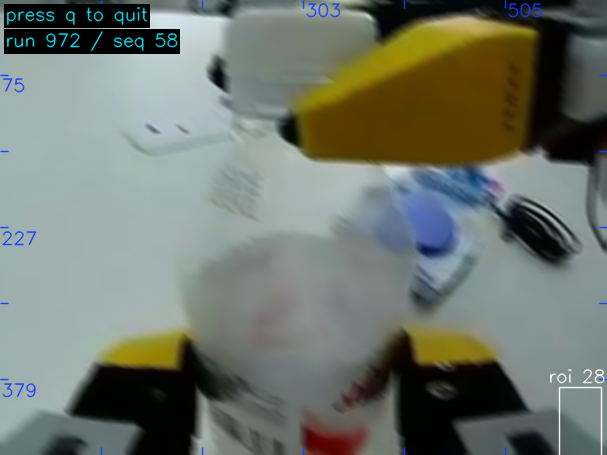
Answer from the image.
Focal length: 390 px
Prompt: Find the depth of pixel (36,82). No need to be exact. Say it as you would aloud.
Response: Thirty-six centimetres.

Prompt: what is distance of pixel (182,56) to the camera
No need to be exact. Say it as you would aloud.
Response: Fifty-nine centimetres.

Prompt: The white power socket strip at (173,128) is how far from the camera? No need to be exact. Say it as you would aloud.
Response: Thirty-eight centimetres.

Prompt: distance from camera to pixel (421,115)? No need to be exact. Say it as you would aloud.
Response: Six centimetres.

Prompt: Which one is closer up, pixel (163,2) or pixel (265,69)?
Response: Pixel (265,69).

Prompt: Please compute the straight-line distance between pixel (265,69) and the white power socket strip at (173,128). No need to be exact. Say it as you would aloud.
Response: Thirty-five centimetres.

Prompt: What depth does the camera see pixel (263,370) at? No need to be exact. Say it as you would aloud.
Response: Eight centimetres.

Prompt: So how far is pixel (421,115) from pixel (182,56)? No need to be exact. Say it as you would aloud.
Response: Sixty-three centimetres.

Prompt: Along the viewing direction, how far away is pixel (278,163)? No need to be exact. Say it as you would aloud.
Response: Eight centimetres.

